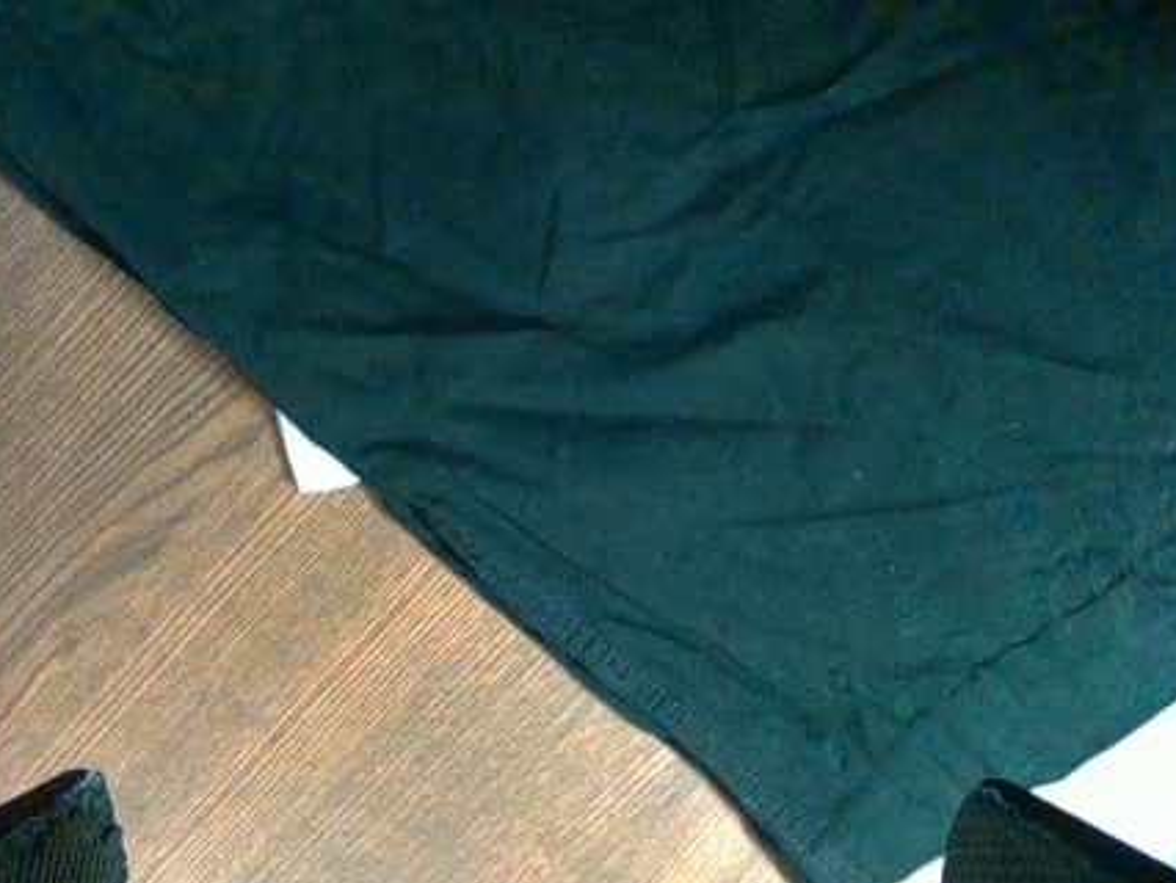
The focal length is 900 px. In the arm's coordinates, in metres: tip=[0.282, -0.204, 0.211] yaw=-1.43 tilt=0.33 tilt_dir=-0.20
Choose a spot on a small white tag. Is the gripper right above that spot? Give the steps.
Small white tag: pixel (316, 470)
Spot straight below the gripper: (463, 523)
Offset right in the image ≈ -0.049 m
Offset up in the image ≈ 0.018 m
Image right, in the arm's axes = (cos(yaw), sin(yaw)) = (cos(-1.43), sin(-1.43)) = (0.140, -0.990)
Image up, in the arm's axes = (-sin(yaw), cos(yaw)) = (0.990, 0.140)
Move = offset right × image right + offset up × image up = -0.049 × (0.140, -0.990) + 0.018 × (0.990, 0.140) = (0.011, 0.051) m
New position = tip + move = (0.282, -0.204) + (0.011, 0.051) = (0.293, -0.153) m
Distance to move = √(0.011² + 0.051²) = 0.052 m
Lined up (within 0.02 m)? 0.052 ≥ 0.02, so no
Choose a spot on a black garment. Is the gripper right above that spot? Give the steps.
Black garment: pixel (812, 315)
Spot straight below the gripper: (463, 523)
Offset right in the image ≈ 0.121 m
Offset up in the image ≈ 0.072 m
Image right, in the arm's axes = (cos(yaw), sin(yaw)) = (cos(-1.43), sin(-1.43)) = (0.140, -0.990)
Image up, in the arm's axes = (-sin(yaw), cos(yaw)) = (0.990, 0.140)
Move = offset right × image right + offset up × image up = 0.121 × (0.140, -0.990) + 0.072 × (0.990, 0.140) = (0.088, -0.110) m
New position = tip + move = (0.282, -0.204) + (0.088, -0.110) = (0.370, -0.314) m
Distance to move = √(0.088² + (-0.110)²) = 0.141 m
Lined up (within 0.02 m)? 0.141 ≥ 0.02, so no
